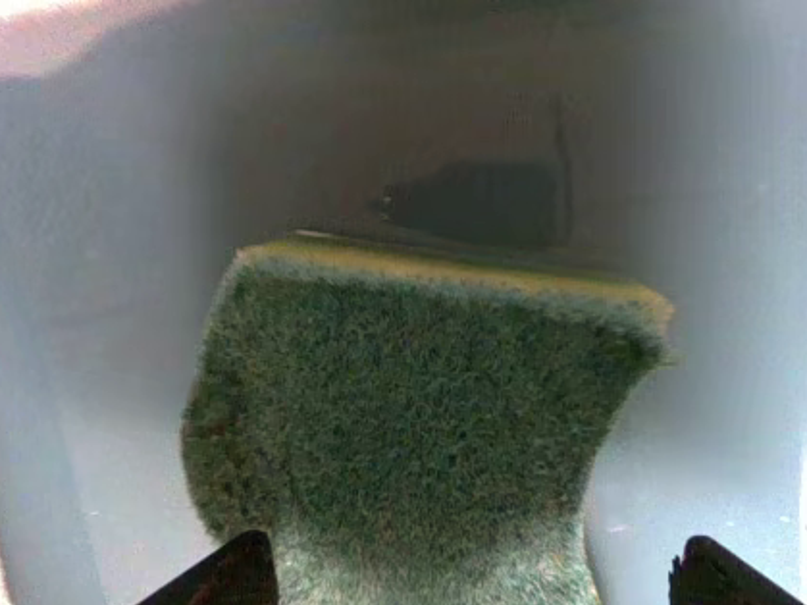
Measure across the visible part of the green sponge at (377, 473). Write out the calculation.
True size ≈ 6.0 cm
Endpoints: (182, 451), (582, 497)
Size in the image = √((582 − 182)² + (497 − 451)²) = 403 px
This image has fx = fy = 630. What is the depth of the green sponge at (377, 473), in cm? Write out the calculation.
Distance from the camera = focal length × true size ÷ size in the image = 630 × 6.0 ÷ 403 = 9.4 cm
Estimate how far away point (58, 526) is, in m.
0.120
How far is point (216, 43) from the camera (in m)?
0.102
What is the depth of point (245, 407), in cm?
8.9
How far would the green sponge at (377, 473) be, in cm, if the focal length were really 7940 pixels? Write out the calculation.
Distance from the camera = focal length × true size ÷ size in the image = 7940 × 6.0 ÷ 403 = 118.2 cm
